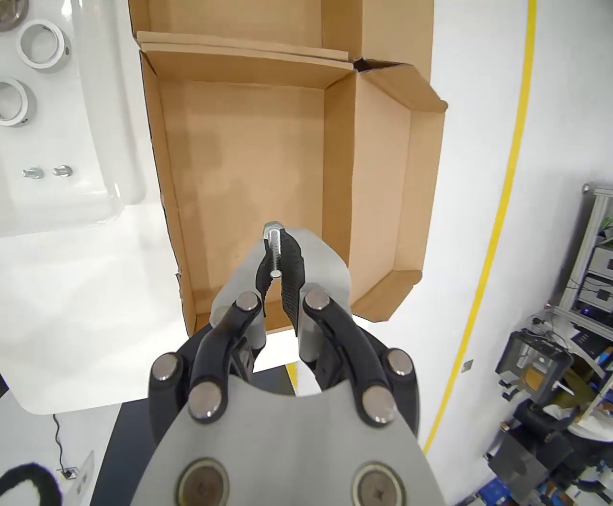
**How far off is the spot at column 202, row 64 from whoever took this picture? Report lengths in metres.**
roughly 0.22m

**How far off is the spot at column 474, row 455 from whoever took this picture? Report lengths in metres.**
roughly 2.74m

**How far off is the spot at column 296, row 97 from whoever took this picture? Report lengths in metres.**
roughly 0.30m

